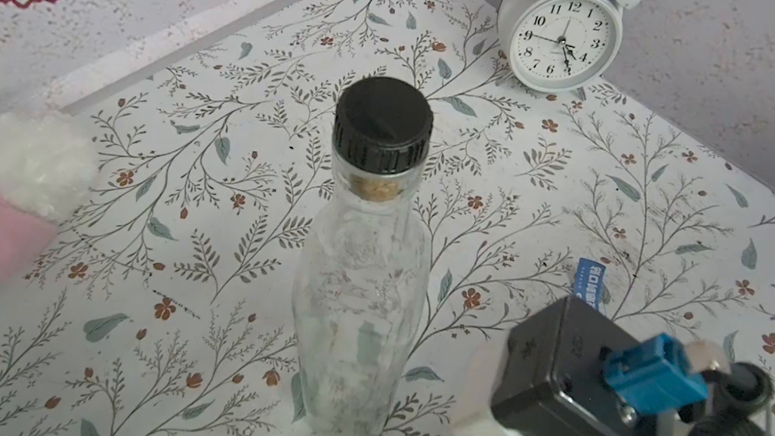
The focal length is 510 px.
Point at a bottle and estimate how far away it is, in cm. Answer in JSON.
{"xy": [360, 283], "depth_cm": 19.4}
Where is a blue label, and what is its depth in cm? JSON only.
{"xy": [592, 271], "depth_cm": 41.8}
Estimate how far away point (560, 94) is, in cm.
53.0
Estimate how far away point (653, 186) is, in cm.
47.0
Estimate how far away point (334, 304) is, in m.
0.20
